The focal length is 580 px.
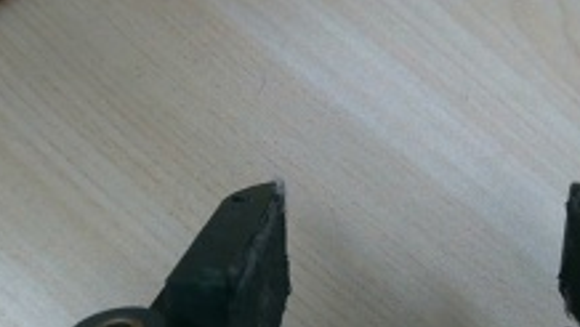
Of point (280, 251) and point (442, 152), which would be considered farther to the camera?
point (442, 152)

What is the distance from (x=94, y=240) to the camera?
0.421ft

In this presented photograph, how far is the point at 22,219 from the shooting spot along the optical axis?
13.0cm

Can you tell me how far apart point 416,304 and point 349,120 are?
0.045 m

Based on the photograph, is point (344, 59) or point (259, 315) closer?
point (259, 315)

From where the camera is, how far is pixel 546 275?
12.4 cm

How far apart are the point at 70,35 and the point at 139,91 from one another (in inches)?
0.87

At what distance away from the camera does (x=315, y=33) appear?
0.146 m

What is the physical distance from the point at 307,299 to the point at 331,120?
0.138 ft

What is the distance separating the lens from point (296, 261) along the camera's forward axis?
126 mm

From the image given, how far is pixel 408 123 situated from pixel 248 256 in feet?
0.242

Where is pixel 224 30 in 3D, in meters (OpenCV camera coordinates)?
(-0.015, -0.032, 0.146)

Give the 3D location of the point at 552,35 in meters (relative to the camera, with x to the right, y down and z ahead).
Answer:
(0.069, -0.034, 0.146)

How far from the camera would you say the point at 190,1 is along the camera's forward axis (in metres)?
0.149

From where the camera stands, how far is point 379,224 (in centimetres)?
12.9

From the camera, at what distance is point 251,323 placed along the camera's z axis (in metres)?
0.076

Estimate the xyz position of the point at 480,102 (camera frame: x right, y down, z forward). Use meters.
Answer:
(0.047, -0.015, 0.139)

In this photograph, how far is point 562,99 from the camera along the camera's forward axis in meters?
0.139

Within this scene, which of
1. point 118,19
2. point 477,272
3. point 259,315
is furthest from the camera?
point 118,19

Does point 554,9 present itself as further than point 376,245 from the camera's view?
Yes

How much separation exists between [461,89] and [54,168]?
9.6cm

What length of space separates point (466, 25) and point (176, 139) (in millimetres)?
78

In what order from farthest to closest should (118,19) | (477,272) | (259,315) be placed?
1. (118,19)
2. (477,272)
3. (259,315)
